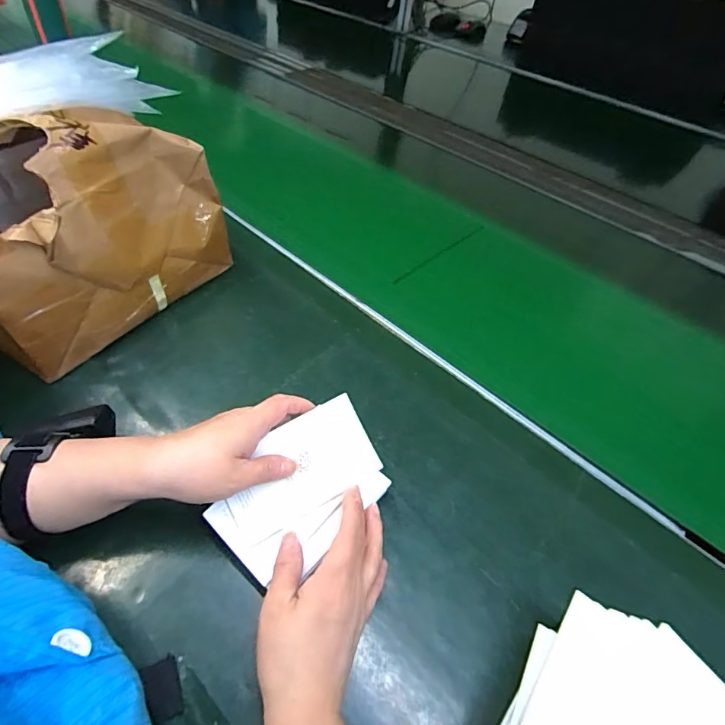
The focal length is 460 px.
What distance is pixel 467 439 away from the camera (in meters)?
0.438

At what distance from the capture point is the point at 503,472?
0.421 m

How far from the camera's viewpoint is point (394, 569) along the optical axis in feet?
1.208

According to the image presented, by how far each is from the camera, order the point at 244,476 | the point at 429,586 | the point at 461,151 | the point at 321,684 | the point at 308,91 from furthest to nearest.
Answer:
the point at 308,91
the point at 461,151
the point at 429,586
the point at 244,476
the point at 321,684

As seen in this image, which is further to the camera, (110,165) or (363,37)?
(363,37)

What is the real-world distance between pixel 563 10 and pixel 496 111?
281 millimetres

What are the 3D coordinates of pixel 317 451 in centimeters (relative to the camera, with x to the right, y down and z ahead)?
(-3.7, 6.9, 37.1)

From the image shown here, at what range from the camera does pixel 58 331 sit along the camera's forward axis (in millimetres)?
406

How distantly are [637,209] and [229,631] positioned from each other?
777mm

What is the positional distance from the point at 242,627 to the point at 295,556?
77mm

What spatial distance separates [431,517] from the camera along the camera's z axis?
0.393m

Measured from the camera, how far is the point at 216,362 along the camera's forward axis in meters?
0.472

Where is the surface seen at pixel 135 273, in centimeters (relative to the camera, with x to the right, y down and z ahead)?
(-22.8, -9.0, 43.8)

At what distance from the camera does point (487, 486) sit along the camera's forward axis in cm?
41.3

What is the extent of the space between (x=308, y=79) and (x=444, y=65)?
1.708ft

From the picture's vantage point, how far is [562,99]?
4.187 feet

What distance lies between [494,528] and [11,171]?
0.662 metres

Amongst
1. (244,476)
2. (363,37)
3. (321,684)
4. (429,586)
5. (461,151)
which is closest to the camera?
(321,684)

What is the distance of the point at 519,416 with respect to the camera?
463mm

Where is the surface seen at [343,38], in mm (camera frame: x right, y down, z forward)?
(-63, -1054, 1428)

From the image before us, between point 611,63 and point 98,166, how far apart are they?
1297 millimetres

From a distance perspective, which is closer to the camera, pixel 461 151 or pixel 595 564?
pixel 595 564

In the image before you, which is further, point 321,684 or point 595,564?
point 595,564
